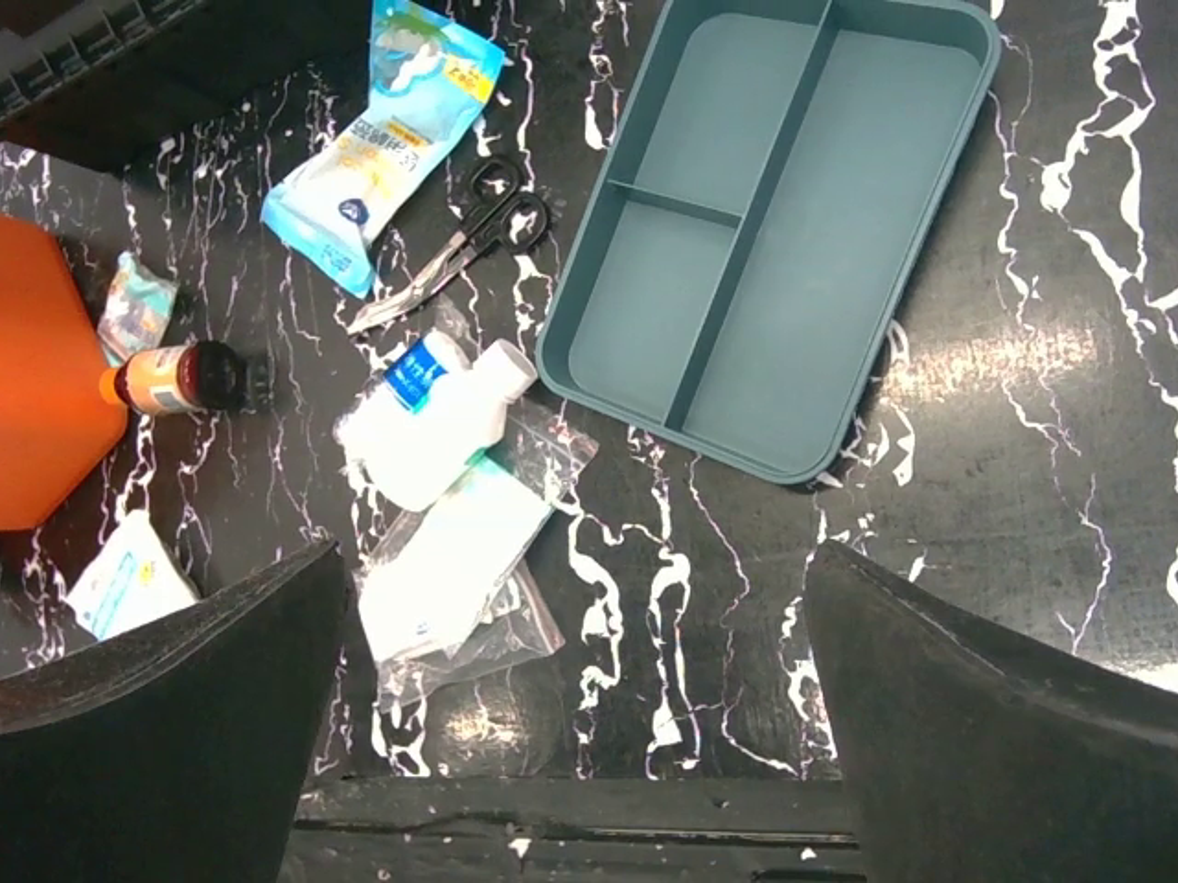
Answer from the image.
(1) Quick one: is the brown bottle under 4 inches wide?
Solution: yep
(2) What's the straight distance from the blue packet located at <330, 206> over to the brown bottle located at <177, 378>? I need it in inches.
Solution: They're about 5.7 inches apart.
